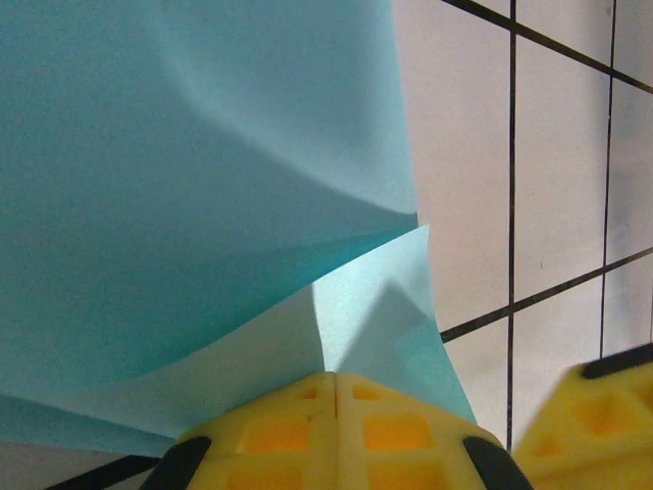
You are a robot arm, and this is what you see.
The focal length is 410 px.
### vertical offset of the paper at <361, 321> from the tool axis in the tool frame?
In the eye-in-hand camera, the up/down gap between the gripper's aim and the paper at <361, 321> is 1.2 cm up.

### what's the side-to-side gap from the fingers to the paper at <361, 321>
The lateral offset of the paper at <361, 321> from the gripper fingertips is 0.8 cm right.

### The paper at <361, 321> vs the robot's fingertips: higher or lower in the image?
In the image, the paper at <361, 321> appears higher than the robot's fingertips.

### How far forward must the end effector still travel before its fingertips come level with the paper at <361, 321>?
Along where the gripper points, the separation between its tips and the paper at <361, 321> is 1.3 cm.

